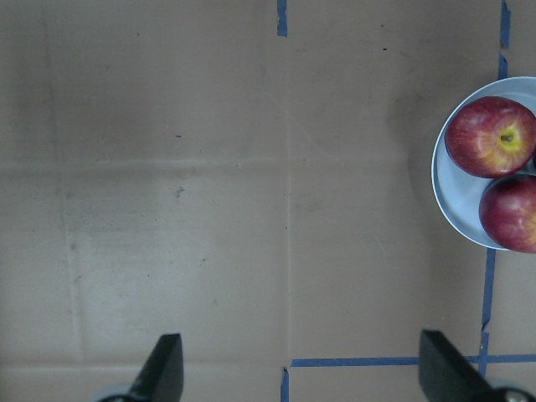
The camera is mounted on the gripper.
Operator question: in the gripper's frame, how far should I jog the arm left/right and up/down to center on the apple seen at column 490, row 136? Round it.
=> right: 19 cm and up: 10 cm
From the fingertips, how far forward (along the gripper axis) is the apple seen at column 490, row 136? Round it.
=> 21 cm
